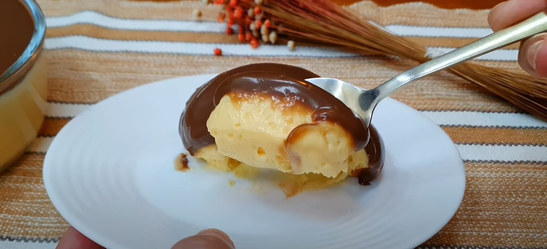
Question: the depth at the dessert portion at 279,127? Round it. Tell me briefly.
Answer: About 26 cm from the camera.

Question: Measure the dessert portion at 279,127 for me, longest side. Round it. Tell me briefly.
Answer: Probably 9 cm.

